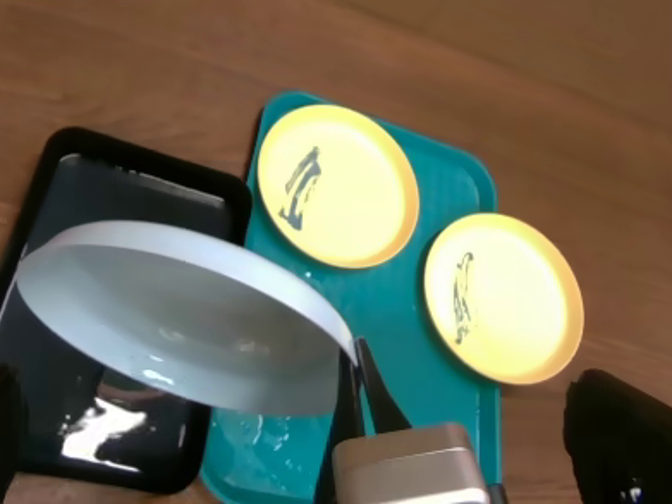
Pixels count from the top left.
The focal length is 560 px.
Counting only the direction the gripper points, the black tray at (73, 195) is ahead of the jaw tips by 14.7 inches.
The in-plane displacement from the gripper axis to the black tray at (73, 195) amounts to 7.9 inches to the left and 5.7 inches down.
